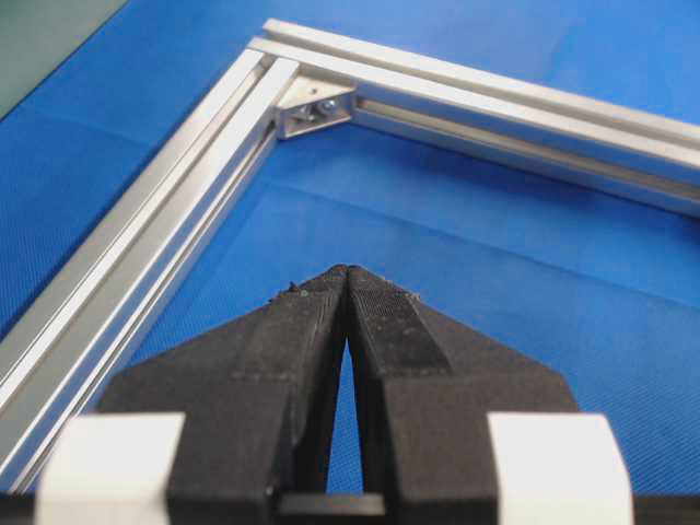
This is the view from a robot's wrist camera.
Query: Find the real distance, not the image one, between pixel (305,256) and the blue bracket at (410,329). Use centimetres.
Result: The camera can't see the blue bracket from here.
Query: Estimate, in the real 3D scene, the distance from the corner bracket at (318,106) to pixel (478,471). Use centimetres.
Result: ~27.2 centimeters.
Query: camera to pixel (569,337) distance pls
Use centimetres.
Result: ~25.8 centimeters.
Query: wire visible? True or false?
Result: False.
